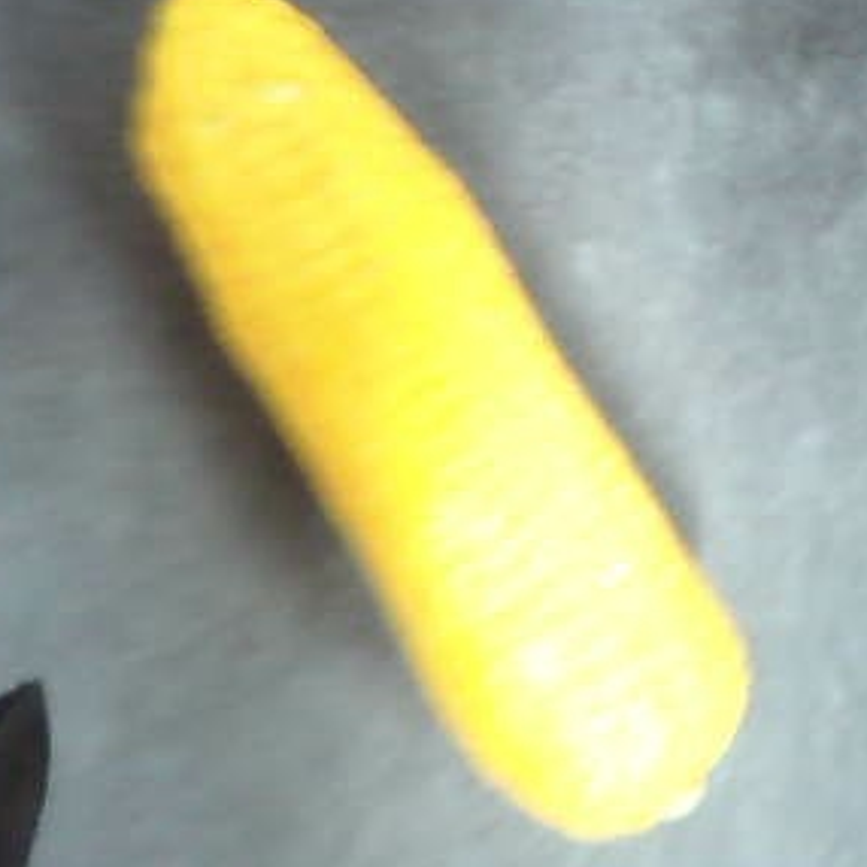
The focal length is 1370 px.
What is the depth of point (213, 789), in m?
0.222
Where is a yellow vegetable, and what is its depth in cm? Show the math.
Position in the image: (571, 641)
Edge pixels: (307, 473), (542, 328)
Size in pixels = √((542 - 307)² + (473 - 328)²) = 276 px
Actual size ≈ 4.1 cm
Depth = focal length × actual size / size in pixels = 1370 × 4.1 / 276 = 20.4 cm
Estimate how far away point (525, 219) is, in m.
0.227
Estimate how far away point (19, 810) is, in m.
0.122
